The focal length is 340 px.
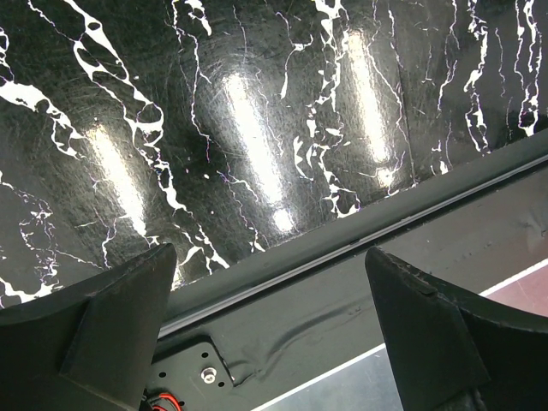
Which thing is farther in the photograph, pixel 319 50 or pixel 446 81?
pixel 446 81

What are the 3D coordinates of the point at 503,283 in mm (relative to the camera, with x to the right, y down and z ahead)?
(270, 89, 391)

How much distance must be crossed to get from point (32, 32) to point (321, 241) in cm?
26.1

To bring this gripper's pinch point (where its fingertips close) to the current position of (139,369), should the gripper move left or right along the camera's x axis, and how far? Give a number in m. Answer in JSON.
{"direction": "left", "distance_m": 0.043}

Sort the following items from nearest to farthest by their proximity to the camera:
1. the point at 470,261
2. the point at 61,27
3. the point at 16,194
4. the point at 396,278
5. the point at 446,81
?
the point at 396,278 → the point at 61,27 → the point at 16,194 → the point at 446,81 → the point at 470,261

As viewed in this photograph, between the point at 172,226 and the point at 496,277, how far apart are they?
1.196ft

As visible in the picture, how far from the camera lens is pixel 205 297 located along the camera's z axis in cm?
29.9

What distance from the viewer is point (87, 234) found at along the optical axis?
249 millimetres

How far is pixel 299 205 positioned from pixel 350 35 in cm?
14.0

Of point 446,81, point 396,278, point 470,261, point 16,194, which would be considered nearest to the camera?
point 396,278

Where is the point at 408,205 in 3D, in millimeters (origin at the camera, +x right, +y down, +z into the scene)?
(131, -4, 327)

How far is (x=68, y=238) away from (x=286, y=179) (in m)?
0.17

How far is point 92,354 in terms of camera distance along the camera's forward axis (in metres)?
0.08

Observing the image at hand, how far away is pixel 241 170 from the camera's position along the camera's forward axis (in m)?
0.27

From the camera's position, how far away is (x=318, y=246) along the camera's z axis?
0.31 metres

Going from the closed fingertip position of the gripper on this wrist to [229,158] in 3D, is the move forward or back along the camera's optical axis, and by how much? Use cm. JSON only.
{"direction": "forward", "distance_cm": 11.2}

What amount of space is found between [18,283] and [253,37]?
0.25 m

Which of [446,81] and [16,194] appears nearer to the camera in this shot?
[16,194]

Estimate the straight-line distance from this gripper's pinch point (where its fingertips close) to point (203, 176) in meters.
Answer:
0.13

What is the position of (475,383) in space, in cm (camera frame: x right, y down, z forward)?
(4.2, 3.6, 6.9)

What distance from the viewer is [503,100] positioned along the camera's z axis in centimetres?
31.5

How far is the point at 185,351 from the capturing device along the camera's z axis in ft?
0.98

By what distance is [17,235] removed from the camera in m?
0.24

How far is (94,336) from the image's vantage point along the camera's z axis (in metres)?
0.08

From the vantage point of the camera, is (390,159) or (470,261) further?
(470,261)

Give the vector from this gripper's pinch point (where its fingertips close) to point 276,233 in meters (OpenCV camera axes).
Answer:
(0.003, 0.002, 0.143)

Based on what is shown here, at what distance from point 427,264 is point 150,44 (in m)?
0.32
